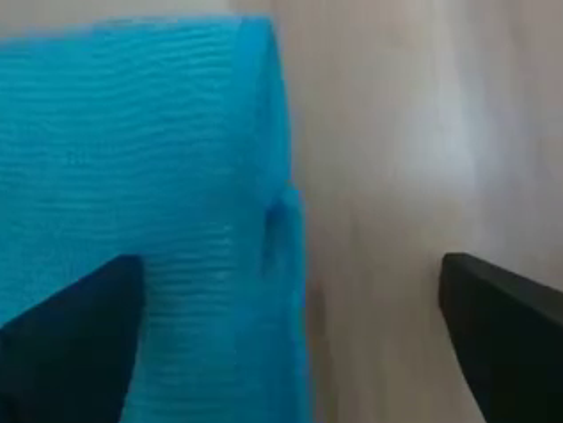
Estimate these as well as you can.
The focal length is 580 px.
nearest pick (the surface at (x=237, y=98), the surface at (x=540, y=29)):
The surface at (x=237, y=98).
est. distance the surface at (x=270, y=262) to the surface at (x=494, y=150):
2 inches.
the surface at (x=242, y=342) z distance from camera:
4 inches.
